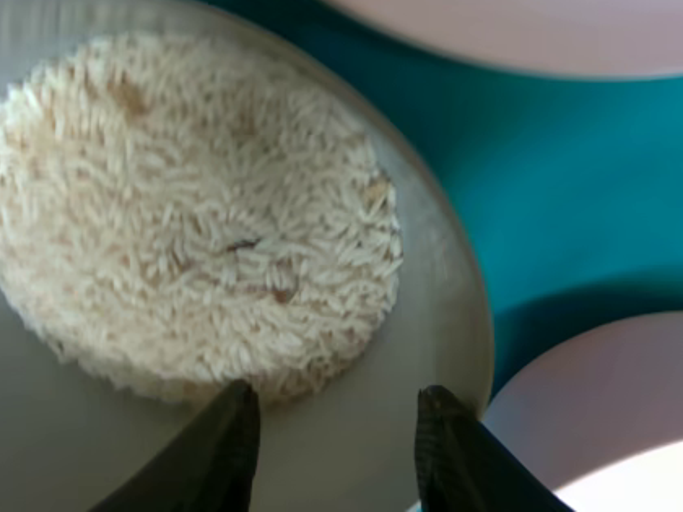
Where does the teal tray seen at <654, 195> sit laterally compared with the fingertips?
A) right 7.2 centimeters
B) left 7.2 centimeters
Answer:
A
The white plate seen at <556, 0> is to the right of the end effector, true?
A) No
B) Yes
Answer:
B
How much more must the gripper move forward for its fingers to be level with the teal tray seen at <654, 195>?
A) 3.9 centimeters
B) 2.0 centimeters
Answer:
A
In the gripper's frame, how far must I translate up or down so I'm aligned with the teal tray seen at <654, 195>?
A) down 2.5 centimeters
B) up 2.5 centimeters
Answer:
B
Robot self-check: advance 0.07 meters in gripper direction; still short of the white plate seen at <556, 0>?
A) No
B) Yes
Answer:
A
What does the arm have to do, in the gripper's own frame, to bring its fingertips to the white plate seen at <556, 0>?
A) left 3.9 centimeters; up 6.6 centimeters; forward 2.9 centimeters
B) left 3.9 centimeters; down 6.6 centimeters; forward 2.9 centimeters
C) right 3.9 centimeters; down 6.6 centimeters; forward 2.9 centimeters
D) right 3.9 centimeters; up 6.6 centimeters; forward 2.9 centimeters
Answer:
D
